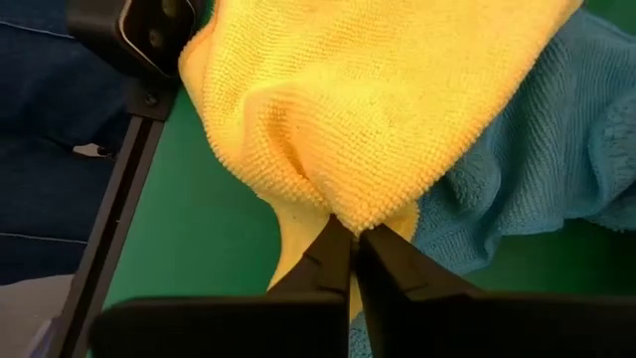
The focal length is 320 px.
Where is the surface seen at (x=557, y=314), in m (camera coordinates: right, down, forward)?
(0.026, 0.015, 0.034)

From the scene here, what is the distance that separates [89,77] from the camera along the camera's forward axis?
0.346 meters

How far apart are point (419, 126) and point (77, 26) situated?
0.144 metres

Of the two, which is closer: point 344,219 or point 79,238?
point 344,219

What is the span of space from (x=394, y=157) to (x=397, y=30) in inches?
2.32

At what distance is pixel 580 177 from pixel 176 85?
20.6 centimetres

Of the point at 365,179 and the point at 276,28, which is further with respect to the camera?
the point at 276,28

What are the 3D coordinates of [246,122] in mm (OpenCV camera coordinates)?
(-26, -20, 119)

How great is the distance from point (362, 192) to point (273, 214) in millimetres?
83

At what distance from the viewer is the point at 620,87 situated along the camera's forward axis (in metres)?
0.149

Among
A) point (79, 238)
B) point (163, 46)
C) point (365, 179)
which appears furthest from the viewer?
point (79, 238)

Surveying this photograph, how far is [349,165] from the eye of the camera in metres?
0.098

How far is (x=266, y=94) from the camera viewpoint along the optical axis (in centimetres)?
11.8

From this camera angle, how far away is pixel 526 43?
0.106 m

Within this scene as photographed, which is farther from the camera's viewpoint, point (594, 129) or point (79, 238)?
point (79, 238)

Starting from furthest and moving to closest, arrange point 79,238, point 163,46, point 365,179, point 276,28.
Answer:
point 79,238 > point 163,46 > point 276,28 > point 365,179

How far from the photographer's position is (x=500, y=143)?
148 mm

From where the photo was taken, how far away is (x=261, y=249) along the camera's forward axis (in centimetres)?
16.6

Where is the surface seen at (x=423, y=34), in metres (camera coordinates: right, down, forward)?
(0.040, -0.054, 0.121)

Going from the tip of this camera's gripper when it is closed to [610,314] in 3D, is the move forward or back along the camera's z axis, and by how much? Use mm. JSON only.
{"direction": "back", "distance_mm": 75}

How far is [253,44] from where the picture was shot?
0.132 meters

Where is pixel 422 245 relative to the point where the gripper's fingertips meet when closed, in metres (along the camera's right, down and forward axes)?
(0.040, 0.014, 0.045)

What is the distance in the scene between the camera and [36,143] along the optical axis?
1.089 ft

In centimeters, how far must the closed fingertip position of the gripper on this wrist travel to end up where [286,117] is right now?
4.5

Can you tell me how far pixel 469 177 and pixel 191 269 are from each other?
0.142m

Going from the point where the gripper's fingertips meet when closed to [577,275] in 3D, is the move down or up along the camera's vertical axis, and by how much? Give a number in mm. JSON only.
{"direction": "down", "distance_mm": 30}

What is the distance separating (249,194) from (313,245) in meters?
0.098
